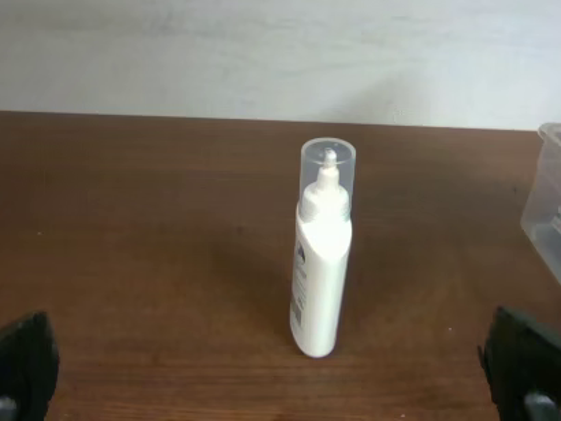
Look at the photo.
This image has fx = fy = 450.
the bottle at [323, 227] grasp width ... 30 millimetres.
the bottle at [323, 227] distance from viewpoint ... 245 millimetres.
